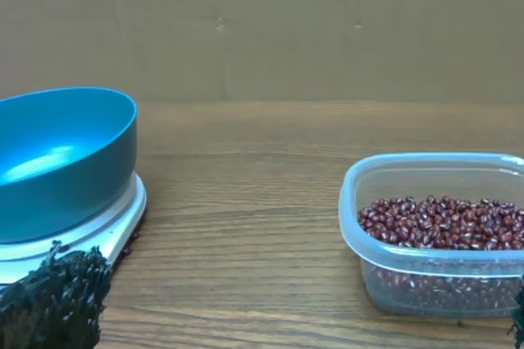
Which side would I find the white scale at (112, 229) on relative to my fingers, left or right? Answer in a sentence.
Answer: With respect to the fingers, the white scale at (112, 229) is located on the left.
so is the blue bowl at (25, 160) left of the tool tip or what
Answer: Yes
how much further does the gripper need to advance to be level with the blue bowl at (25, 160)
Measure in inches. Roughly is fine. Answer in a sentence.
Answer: Along the gripper's pointing direction, the blue bowl at (25, 160) lies ahead of the fingertips by 11 in.
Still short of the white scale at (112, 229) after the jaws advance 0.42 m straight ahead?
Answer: No
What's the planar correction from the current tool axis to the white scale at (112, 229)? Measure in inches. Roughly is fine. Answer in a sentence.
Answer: The in-plane displacement from the gripper axis to the white scale at (112, 229) amounts to 7 in to the left and 6 in down.
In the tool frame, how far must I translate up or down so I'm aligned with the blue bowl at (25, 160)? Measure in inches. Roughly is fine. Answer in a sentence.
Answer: In gripper coordinates, the vertical correction needed to align with the blue bowl at (25, 160) is 5 in down.
